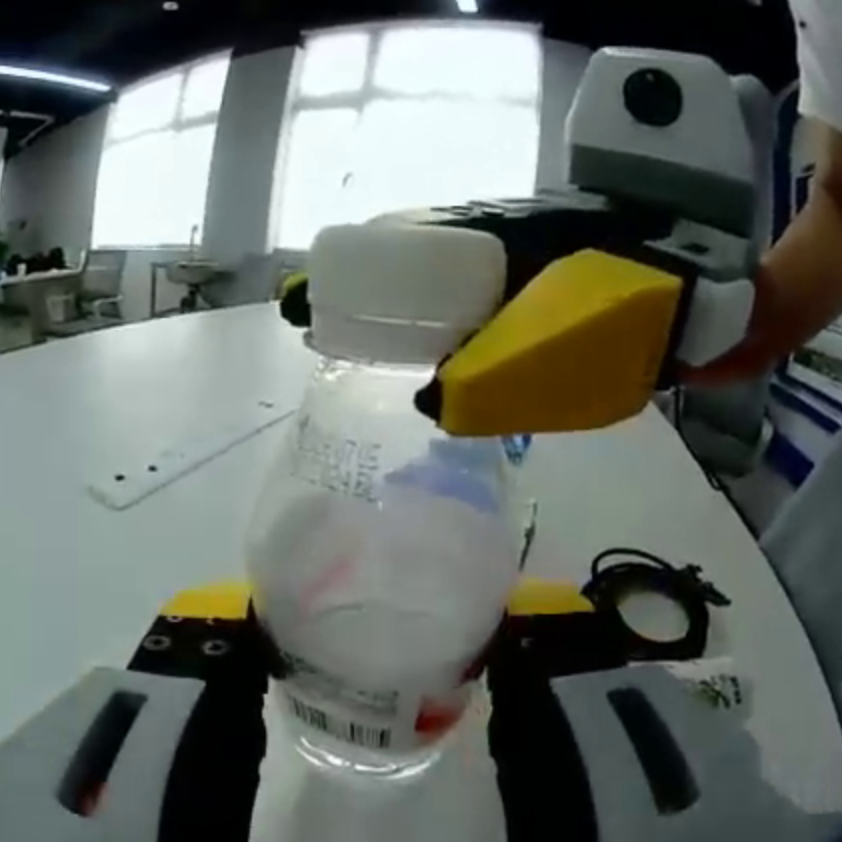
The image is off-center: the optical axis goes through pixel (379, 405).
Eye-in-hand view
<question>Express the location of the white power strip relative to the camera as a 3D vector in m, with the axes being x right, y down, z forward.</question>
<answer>-0.174, 0.060, 0.371</answer>
